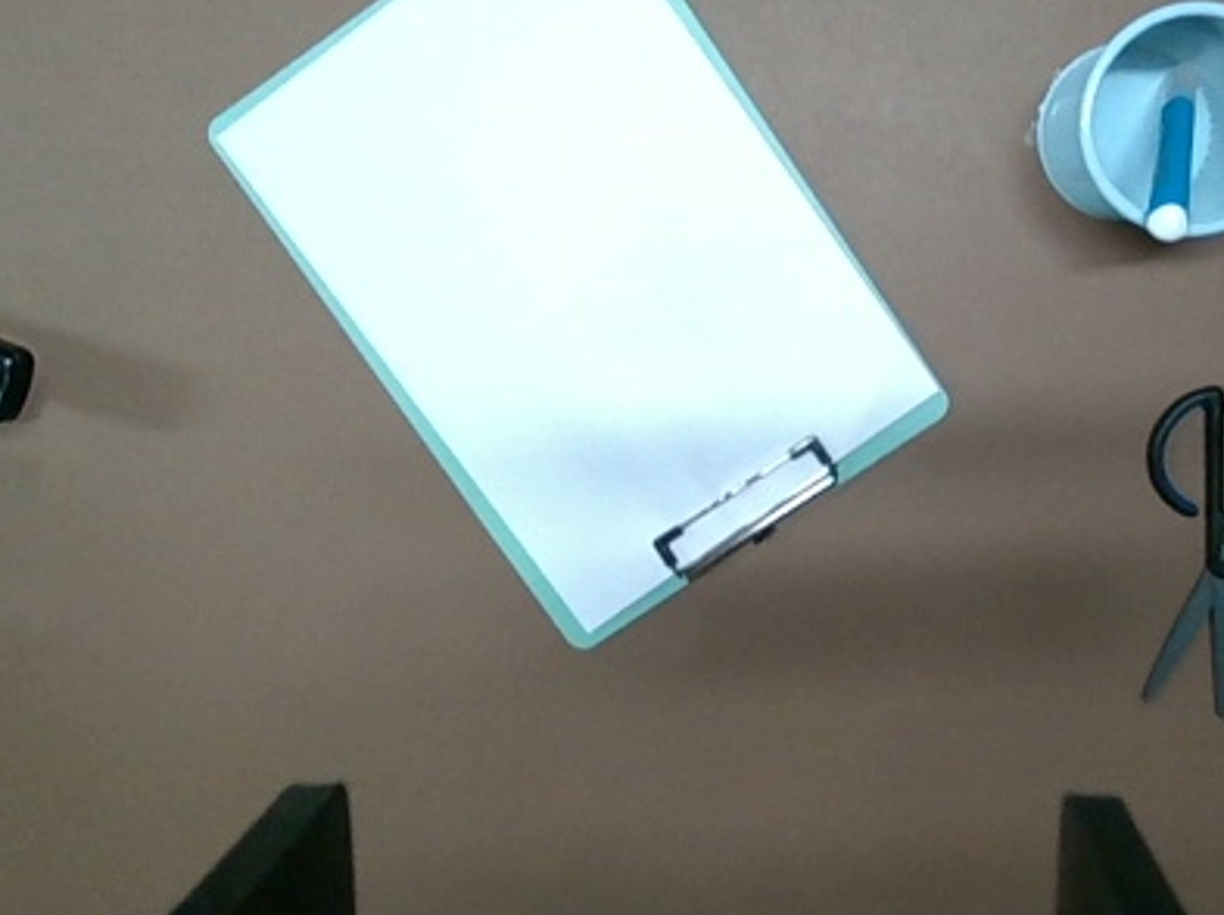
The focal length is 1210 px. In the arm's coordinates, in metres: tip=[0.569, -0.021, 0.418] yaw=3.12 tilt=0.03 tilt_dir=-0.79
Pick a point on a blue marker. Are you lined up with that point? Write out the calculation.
Blue marker: at (1178, 113)
Spot straight below the gripper: (781, 425)
Offset right in the image ≈ 0.171 m
Offset up in the image ≈ 0.140 m
Image right, in the arm's axes = (cos(yaw), sin(yaw)) = (cos(3.12), sin(3.12)) = (-1.000, 0.022)
Image up, in the arm's axes = (-sin(yaw), cos(yaw)) = (-0.022, -1.000)
Move = offset right × image right + offset up × image up = 0.171 × (-1.000, 0.022) + 0.140 × (-0.022, -1.000) = (-0.174, -0.136) m
New position = tip + move = (0.569, -0.021) + (-0.174, -0.136) = (0.395, -0.157) m
Distance to move = √((-0.174)² + (-0.136)²) = 0.221 m
Lined up (within 0.02 m)? 0.221 ≥ 0.02, so no
